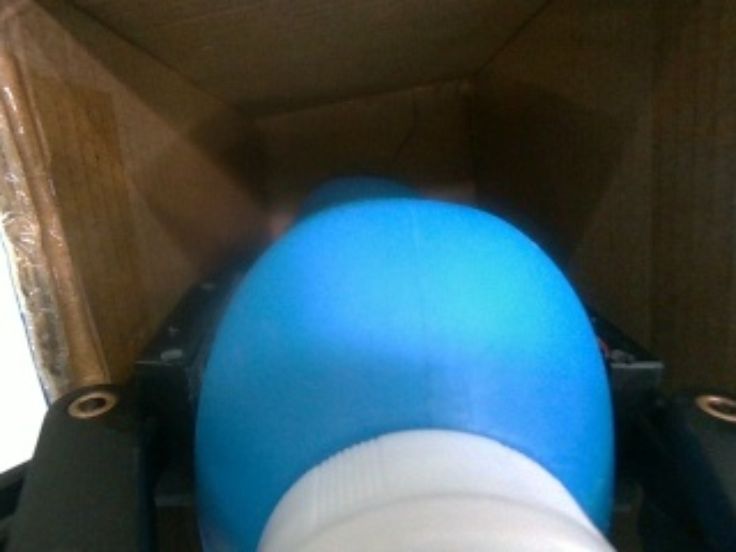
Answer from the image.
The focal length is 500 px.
> Depth of the point at (134, 318) from the viewer? I need it in metres.
0.072m
> Depth of the point at (661, 49) from the viewer? I need it in metres.
0.087m
> Depth of the point at (649, 118) from the viewer? I need it in metres.
0.092m
> Depth of the point at (721, 24) from the viewer? I need it in metres.
0.073m
